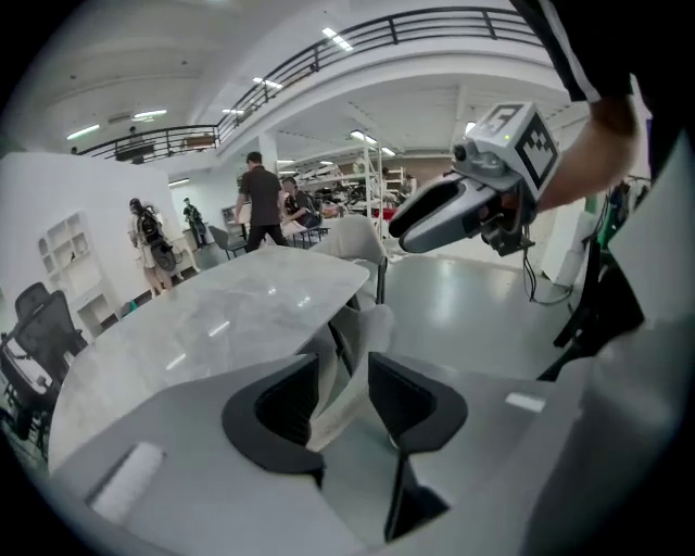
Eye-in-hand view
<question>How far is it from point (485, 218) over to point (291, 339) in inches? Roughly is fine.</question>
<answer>13</answer>
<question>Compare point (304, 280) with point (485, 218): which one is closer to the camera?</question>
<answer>point (485, 218)</answer>
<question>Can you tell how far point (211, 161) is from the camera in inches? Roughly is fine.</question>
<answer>128</answer>
